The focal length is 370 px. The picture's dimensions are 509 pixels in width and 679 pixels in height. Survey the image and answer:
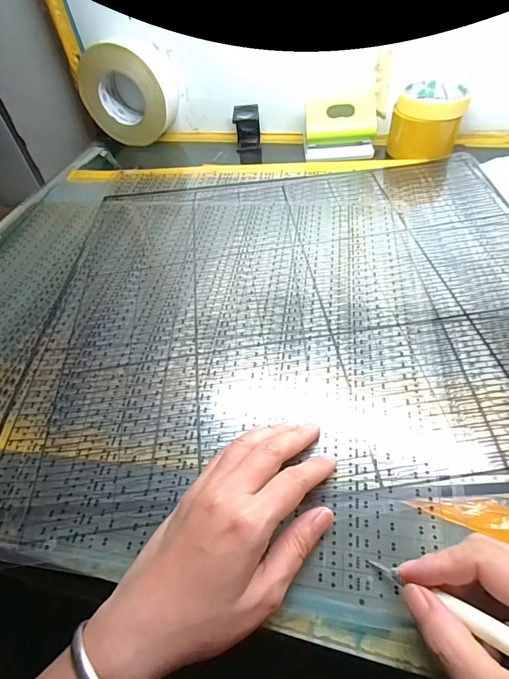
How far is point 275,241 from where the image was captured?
0.43 metres

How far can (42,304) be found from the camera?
15.79 inches

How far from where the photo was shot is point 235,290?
38.4 centimetres

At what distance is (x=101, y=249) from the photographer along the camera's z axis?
0.46 m

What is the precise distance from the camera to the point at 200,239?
44.9cm

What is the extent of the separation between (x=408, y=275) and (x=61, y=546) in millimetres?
371

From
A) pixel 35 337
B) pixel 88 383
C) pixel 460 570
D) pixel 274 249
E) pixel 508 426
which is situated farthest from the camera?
pixel 274 249

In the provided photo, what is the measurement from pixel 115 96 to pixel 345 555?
73.8 centimetres

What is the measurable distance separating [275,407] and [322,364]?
56 millimetres

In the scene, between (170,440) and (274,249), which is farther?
(274,249)

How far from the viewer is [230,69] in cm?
59.5

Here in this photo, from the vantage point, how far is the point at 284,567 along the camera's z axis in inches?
8.14

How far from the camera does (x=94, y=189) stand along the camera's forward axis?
0.56 meters

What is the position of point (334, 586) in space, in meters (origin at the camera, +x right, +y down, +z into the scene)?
(0.047, 0.144, 0.218)

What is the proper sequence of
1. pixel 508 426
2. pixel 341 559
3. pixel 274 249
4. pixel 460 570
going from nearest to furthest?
1. pixel 460 570
2. pixel 341 559
3. pixel 508 426
4. pixel 274 249

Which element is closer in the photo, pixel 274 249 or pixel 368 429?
pixel 368 429

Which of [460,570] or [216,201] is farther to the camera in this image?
[216,201]

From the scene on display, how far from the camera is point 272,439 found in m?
0.25

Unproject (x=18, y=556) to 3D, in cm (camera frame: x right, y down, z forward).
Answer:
(-15.3, 14.1, 24.3)

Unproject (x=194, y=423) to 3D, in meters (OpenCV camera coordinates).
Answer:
(-0.047, 0.065, 0.291)

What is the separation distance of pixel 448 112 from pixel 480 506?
502 mm

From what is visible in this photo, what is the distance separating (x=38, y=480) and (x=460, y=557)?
0.28 meters

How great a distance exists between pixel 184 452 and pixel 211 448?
2.0 centimetres
